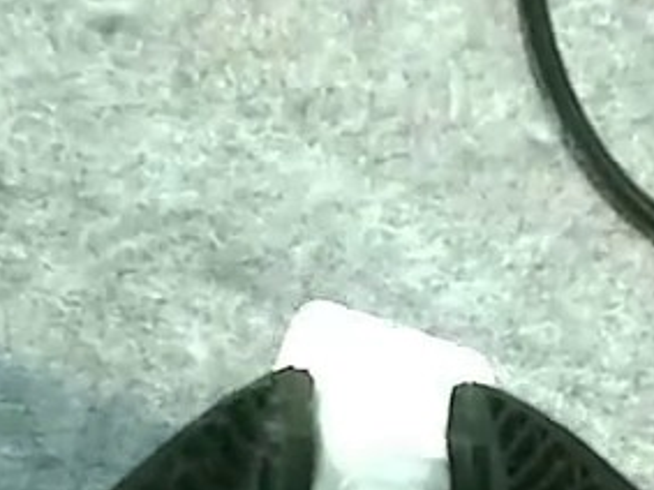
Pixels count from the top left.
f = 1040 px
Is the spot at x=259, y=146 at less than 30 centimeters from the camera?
Yes.

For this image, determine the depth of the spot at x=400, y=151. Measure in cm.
Approx. 13.9 centimeters.

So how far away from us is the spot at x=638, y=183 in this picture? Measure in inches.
Approx. 5.4 inches.

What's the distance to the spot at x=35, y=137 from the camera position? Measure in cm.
Approx. 14.3 centimeters.

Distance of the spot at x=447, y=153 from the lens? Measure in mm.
Approx. 138 millimeters.

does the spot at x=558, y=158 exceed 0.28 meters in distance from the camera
No.

